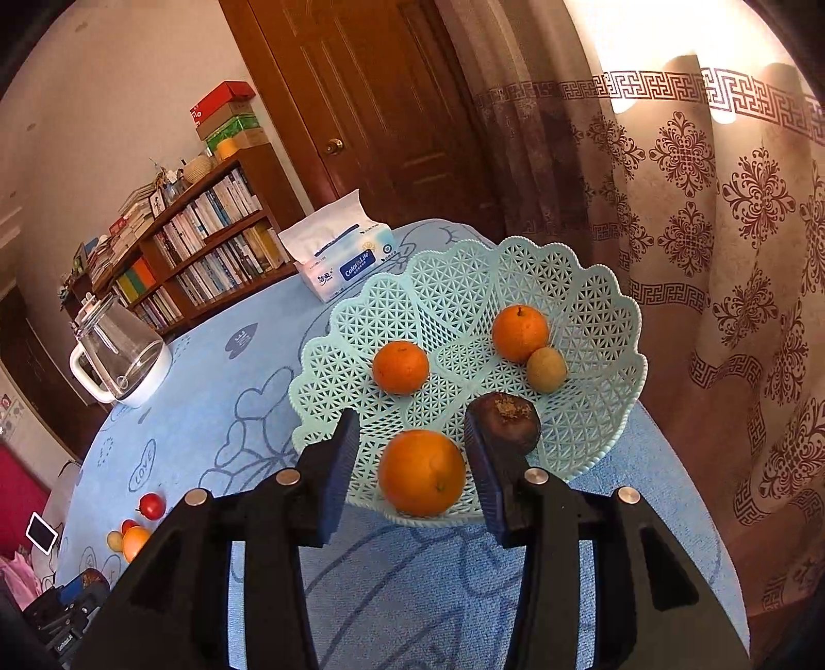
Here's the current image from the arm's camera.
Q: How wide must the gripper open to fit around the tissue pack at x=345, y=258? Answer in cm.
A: 12 cm or so.
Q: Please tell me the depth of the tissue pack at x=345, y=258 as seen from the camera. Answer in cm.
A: Maybe 39 cm.
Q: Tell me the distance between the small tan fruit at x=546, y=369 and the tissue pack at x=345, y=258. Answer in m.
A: Approximately 0.29 m.
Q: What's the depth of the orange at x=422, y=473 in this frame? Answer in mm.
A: About 96 mm.
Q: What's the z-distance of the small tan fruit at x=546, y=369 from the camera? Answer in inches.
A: Approximately 7 in.
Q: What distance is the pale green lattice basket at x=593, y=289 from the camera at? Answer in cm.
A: Its depth is about 18 cm.
